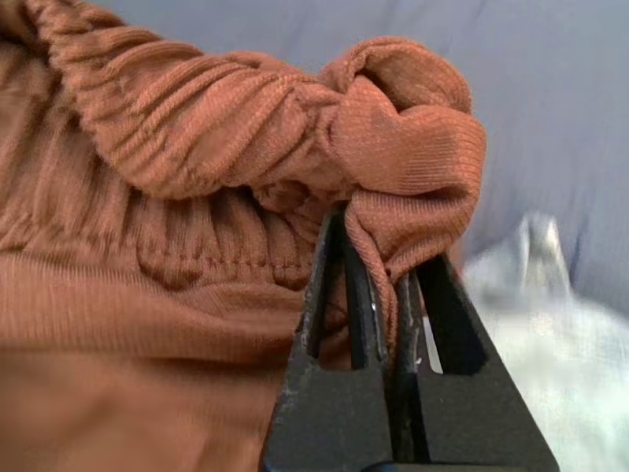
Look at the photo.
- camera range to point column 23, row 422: 8.3 in.
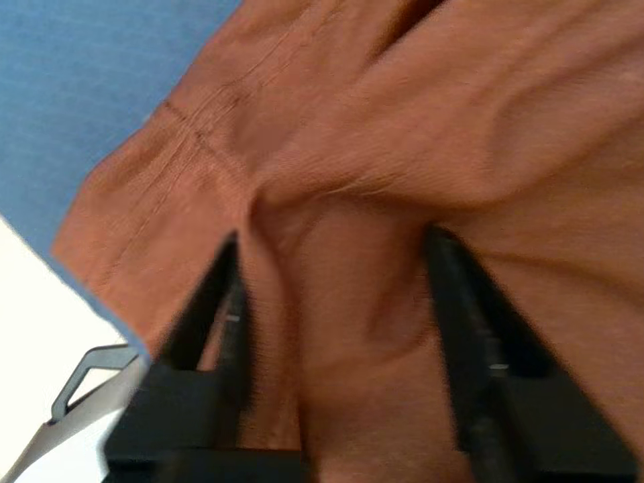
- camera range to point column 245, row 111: 4.7 in.
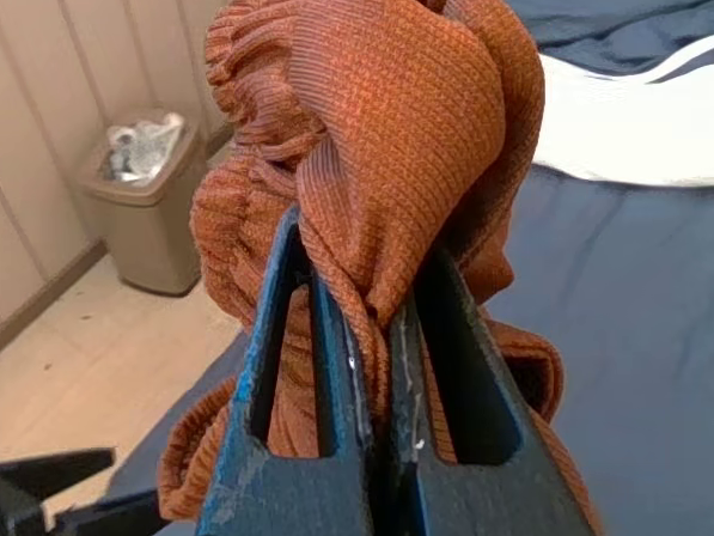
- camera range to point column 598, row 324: 30.1 in.
